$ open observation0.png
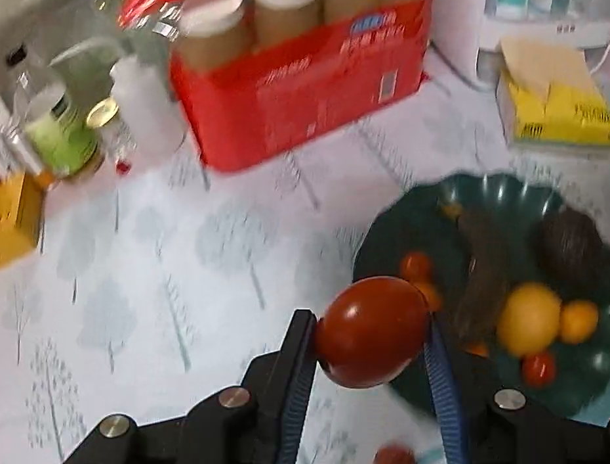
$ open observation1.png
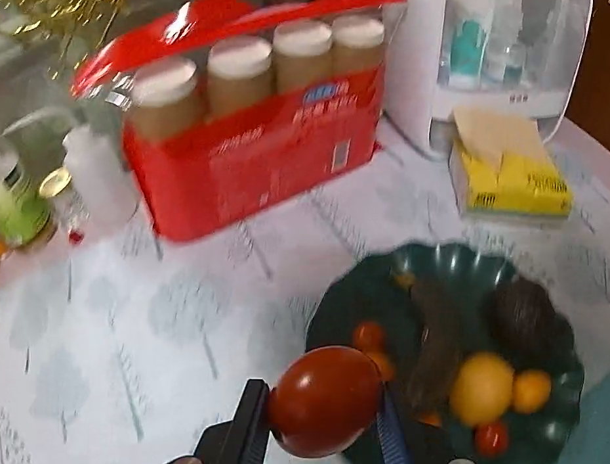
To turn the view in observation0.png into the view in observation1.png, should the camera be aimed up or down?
Up

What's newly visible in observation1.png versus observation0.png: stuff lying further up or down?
Up

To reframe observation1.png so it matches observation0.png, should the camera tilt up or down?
Down

